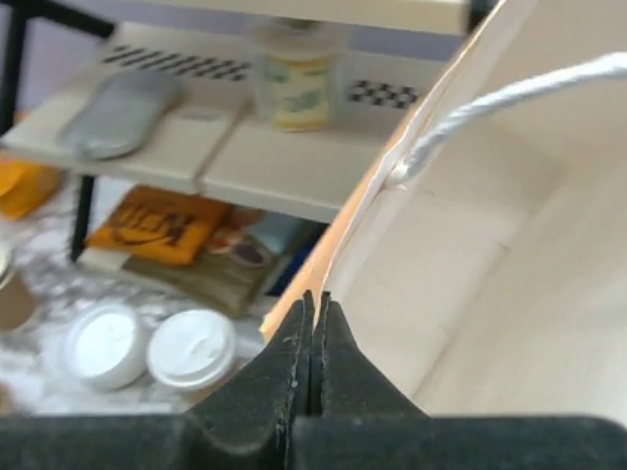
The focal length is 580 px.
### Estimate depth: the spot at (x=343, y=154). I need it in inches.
About 21.8 inches.

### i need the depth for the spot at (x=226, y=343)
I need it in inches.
About 23.0 inches.

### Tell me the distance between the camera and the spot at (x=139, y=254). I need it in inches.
About 29.4 inches.

